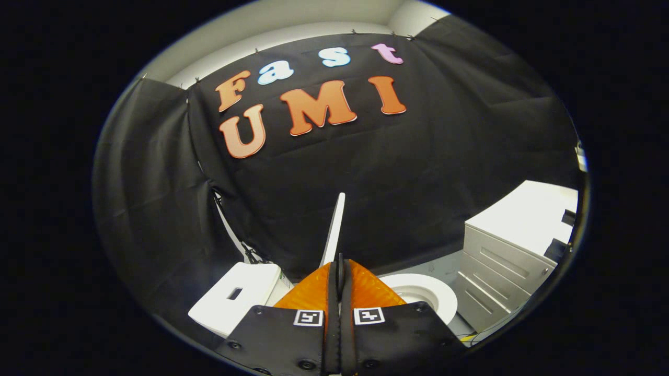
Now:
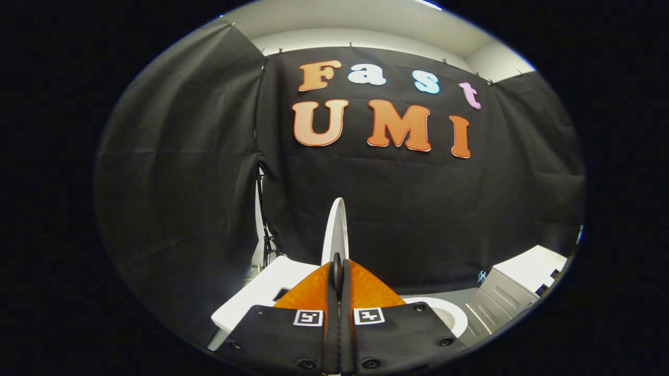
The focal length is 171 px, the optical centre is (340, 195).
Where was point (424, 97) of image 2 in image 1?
[335, 71]
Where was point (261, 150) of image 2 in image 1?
[210, 177]
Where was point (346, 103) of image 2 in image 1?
[261, 106]
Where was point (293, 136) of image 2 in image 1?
[229, 153]
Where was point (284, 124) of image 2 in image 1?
[220, 145]
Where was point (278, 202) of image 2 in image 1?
[244, 216]
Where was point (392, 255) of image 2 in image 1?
[367, 232]
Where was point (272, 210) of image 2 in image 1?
[241, 226]
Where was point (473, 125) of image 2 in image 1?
[399, 79]
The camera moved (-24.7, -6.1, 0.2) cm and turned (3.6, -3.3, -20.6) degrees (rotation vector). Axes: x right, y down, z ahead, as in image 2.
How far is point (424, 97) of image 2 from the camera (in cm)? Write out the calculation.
Match in image 1: (335, 71)
Lens distortion: too large to triangulate
Depth by eye ≈ 89.1 cm
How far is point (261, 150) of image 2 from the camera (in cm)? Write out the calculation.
Match in image 1: (210, 177)
Lens distortion: too large to triangulate
Depth by eye ≈ 108.4 cm
